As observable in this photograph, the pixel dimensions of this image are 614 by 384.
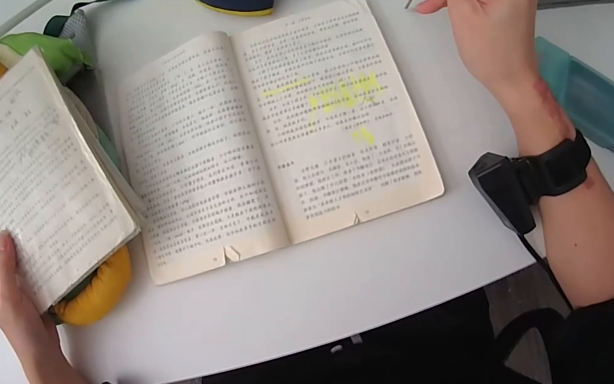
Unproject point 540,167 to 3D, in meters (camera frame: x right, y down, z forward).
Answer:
(0.174, -0.020, 0.246)

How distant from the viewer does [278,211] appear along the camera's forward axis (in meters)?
0.310

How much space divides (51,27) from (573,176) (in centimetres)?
55.3

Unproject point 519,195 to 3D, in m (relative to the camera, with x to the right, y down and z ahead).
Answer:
(0.166, 0.002, 0.265)

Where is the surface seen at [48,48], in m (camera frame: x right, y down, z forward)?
(-0.275, -0.155, 0.315)

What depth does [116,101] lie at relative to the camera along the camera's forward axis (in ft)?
1.141

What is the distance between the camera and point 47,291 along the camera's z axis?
264mm

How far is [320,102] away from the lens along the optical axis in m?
0.324

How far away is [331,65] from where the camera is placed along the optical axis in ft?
1.079

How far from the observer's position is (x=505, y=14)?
0.678 feet

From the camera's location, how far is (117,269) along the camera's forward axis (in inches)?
11.60

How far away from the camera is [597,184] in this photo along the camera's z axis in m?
0.235

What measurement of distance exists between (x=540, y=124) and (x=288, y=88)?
21.1 centimetres

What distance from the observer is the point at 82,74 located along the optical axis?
0.327m

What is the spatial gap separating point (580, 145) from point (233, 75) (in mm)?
295

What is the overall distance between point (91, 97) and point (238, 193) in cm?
19.5
